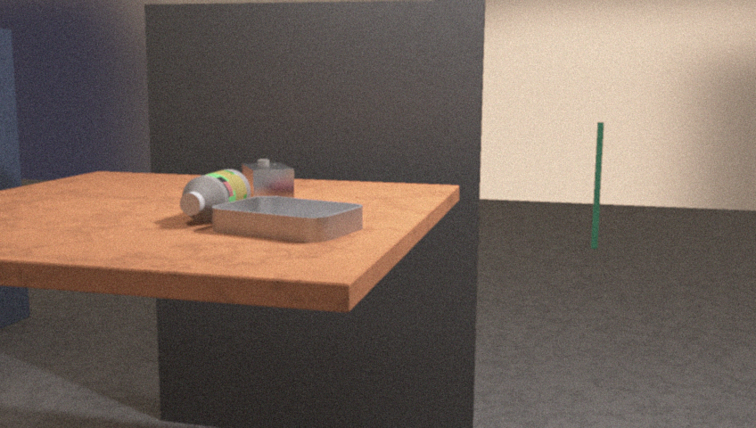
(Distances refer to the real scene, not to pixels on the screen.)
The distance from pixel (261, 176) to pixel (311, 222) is 30.5 cm.
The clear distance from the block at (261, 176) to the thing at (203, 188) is 6.8 cm.
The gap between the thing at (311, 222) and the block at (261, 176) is 10.9 cm.
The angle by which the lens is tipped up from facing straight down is 80°.
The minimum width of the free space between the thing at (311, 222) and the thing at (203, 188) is 0.7 cm.
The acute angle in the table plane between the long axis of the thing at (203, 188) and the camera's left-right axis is 76°.
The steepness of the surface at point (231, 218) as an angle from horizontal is 90°.
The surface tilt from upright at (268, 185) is 0°.
